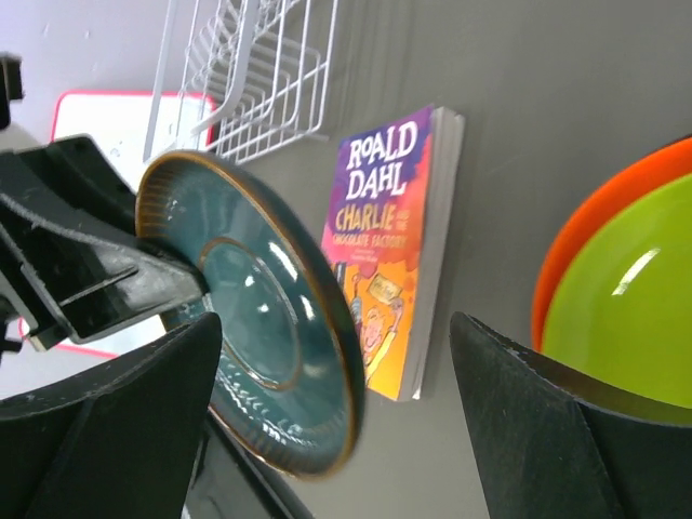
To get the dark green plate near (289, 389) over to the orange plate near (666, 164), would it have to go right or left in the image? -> right
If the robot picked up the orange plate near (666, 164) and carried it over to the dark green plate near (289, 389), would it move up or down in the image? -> down
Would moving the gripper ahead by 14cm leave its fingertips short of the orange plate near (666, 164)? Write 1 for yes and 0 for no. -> 0
